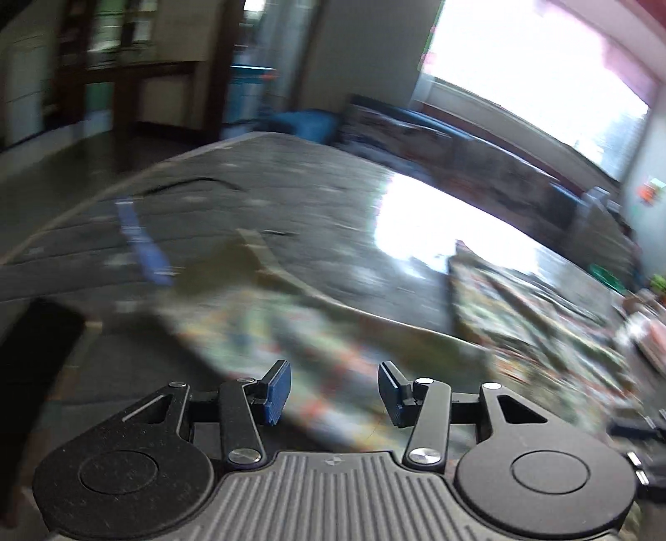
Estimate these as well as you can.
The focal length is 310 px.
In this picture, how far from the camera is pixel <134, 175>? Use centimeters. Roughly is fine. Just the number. 34
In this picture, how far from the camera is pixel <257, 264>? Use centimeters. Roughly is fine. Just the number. 25
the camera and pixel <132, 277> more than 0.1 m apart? yes
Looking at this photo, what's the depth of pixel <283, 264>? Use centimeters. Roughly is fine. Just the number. 28
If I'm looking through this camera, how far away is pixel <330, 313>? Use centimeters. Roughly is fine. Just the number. 24
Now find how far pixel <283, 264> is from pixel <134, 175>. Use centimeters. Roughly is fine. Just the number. 28
